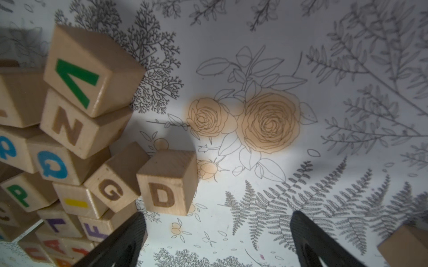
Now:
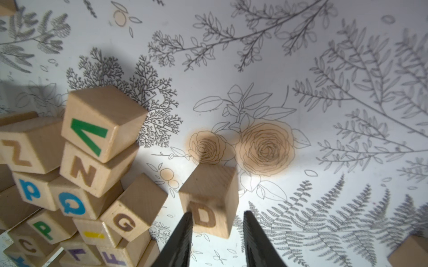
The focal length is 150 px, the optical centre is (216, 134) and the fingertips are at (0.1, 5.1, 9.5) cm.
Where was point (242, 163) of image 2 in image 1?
[243, 137]
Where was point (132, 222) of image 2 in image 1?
[119, 189]
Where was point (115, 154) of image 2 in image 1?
[105, 111]
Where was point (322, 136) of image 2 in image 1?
[331, 112]
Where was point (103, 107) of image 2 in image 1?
[96, 50]
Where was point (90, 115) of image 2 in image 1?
[79, 56]
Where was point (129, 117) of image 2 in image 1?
[125, 68]
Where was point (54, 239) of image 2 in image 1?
[31, 206]
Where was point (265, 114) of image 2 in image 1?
[273, 84]
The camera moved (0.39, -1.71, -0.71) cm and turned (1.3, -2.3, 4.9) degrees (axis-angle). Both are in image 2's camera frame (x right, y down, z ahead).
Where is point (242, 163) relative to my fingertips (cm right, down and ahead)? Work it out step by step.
Match in image 1: (243, 137)
Lens distortion: small
With the camera's turn undone = (243, 137) rotated by (-1.3, 2.3, -4.9) degrees = (250, 138)
Parallax in y = 138 − 163 = -25 px
Pixels from centre = 138 − 134 = 4 px
Depth = (focal length × move down − pixels from centre × move ahead) / parallax = (150 × (-1.71) − 4 × (-0.71)) / (-25) = (-256.5 − (-2.84)) / (-25) = -253.66 / (-25) = 10.1 cm
Right of the camera ≈ 1.8 cm
Down from the camera ≈ 1.8 cm
From the fingertips = (right, down, depth) − fingertips = (1.8, 1.8, 10.1) − (0.1, 5.1, 9.5) = (1.7, -3.3, 0.6) cm
Would closing now pinch that exact spot? no
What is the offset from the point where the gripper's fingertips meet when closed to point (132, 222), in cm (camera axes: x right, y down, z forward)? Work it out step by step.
Match in image 1: (119, 189)
Lens distortion: small, but non-square pixels can throw off triangulation
Depth by eye ≈ 10.6 cm
Right of the camera ≈ -6.0 cm
Down from the camera ≈ 5.8 cm
From the fingertips = (right, down, depth) − fingertips = (-6.0, 5.8, 10.6) − (0.1, 5.1, 9.5) = (-6.1, 0.7, 1.1) cm
Would closing now pinch that exact spot? no
